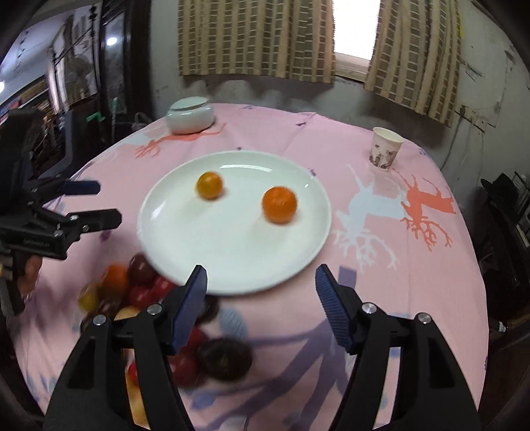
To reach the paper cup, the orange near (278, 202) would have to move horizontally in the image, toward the right.
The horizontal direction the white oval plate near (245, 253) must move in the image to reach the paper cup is right.
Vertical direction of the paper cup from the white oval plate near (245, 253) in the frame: up
